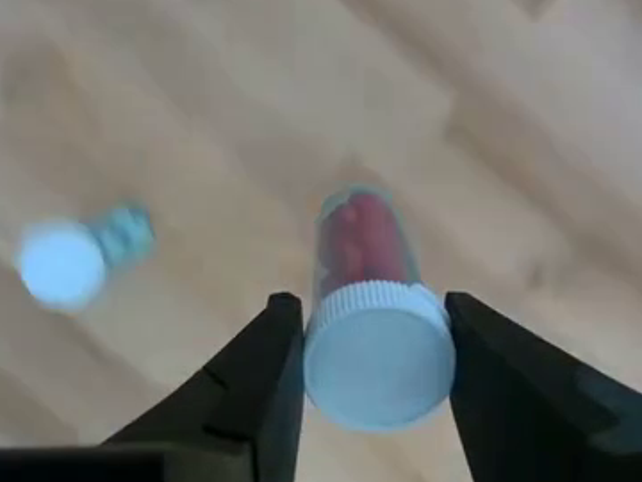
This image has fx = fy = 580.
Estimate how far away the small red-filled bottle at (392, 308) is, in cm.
9.9
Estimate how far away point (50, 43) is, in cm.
24.2
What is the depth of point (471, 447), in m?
0.091
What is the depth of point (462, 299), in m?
0.102
